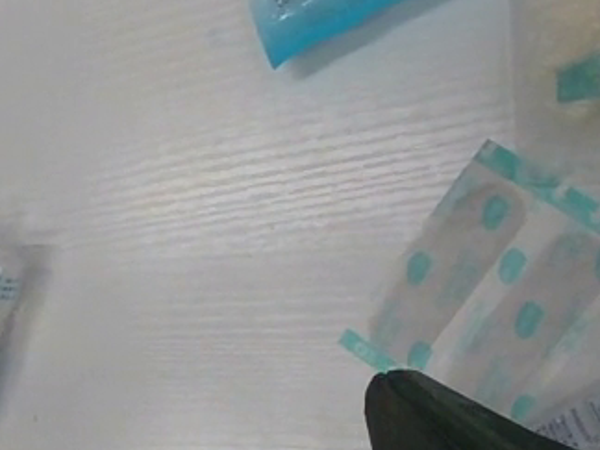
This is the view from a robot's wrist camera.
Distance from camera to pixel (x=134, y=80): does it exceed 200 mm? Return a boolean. true
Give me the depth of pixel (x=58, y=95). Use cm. 33.1 cm
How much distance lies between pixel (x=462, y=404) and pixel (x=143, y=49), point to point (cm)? 23.6 cm
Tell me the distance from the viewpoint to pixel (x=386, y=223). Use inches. 11.7 in
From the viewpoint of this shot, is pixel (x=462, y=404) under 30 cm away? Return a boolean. true
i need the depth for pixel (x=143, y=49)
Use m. 0.323 m
